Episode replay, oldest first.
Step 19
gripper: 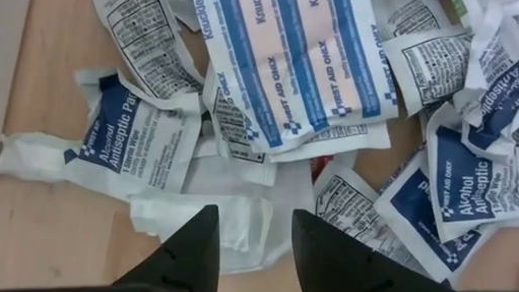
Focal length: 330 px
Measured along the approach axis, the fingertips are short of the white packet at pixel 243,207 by 1.8cm.
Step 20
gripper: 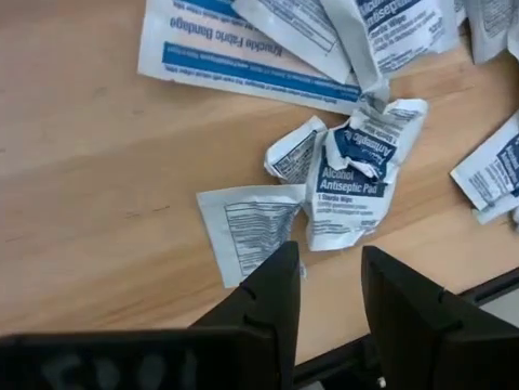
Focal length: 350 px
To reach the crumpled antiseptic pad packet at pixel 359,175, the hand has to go right.
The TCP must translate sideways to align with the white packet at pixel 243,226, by 3.5cm to the left.
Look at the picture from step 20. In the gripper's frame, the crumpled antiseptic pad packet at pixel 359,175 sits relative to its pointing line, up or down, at 1.2cm up.
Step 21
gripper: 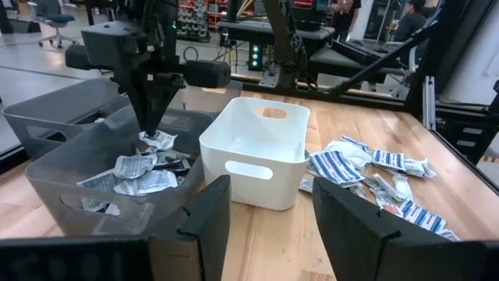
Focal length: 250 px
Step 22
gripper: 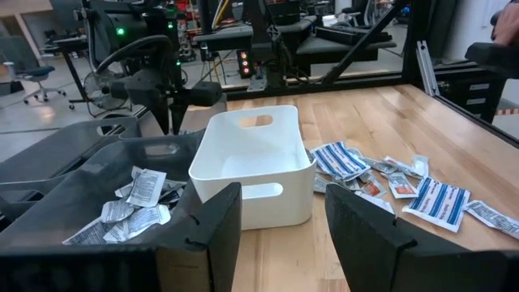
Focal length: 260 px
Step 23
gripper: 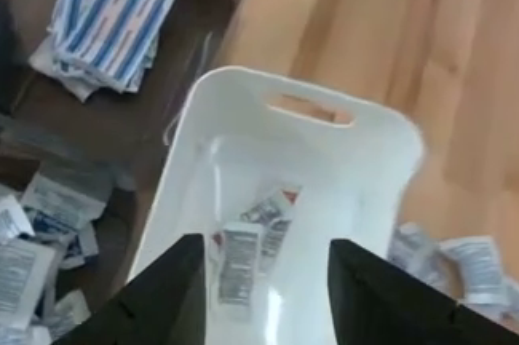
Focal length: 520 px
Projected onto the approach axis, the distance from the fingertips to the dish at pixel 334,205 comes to 23.6cm.
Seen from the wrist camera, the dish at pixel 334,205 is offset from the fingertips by 6.5cm to the right.
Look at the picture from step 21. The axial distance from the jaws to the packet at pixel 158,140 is 23.4cm.
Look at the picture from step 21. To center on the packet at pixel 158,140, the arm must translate left.
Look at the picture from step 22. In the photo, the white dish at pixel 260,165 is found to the left of the gripper.
